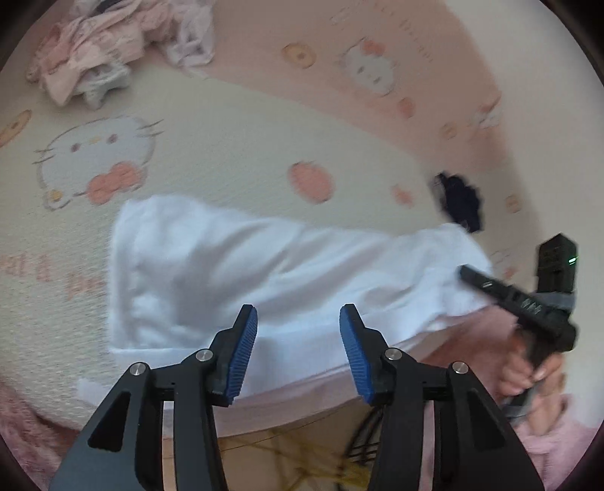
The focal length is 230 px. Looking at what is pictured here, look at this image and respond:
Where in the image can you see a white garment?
(234, 264)

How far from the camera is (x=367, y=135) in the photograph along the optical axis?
369mm

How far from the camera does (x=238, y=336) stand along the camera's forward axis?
0.090 m

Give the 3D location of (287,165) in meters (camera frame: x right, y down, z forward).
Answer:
(-0.013, -0.093, 0.240)

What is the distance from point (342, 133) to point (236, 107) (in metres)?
0.171

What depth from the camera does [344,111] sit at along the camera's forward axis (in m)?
0.363

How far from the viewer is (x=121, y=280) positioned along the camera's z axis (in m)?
0.120

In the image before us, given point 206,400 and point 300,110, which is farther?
point 300,110

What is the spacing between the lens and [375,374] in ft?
0.229

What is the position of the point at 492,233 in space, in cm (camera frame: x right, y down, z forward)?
(65.4, -6.1, 58.5)

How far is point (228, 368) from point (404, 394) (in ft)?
0.196

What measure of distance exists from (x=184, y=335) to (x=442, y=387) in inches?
5.70

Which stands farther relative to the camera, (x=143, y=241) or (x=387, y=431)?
(x=143, y=241)

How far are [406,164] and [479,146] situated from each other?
53.9cm

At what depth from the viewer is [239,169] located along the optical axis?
20.7 centimetres

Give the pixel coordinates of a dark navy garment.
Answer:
(460, 199)

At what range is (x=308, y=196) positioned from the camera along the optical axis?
240 millimetres

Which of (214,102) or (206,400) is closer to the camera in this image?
(206,400)

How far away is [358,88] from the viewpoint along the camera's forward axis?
41.9cm
